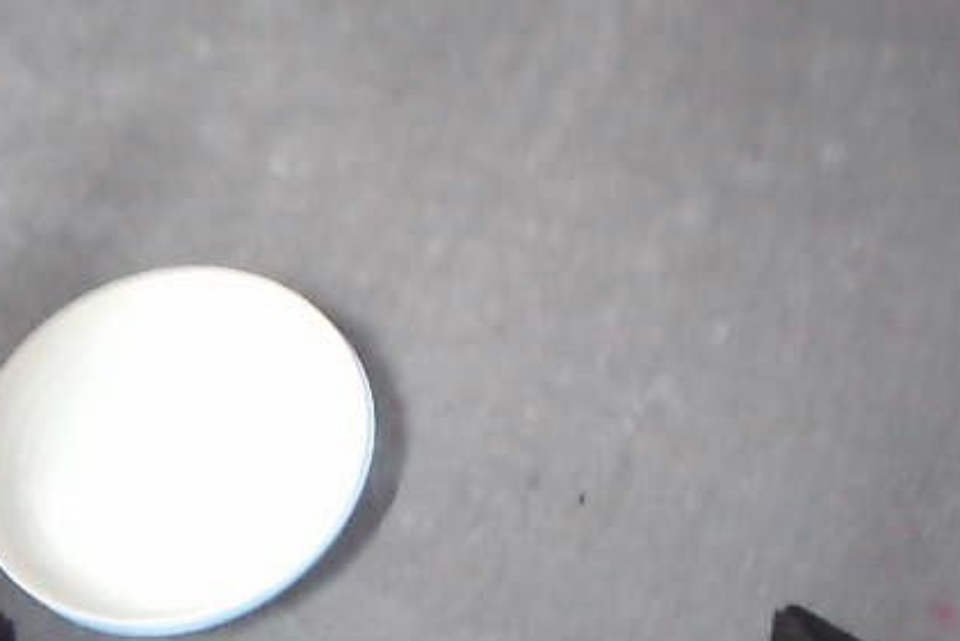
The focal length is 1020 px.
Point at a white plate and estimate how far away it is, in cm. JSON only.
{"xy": [174, 439], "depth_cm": 53.9}
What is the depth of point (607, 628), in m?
0.46
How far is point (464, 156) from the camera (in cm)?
62.9
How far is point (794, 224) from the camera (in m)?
0.56
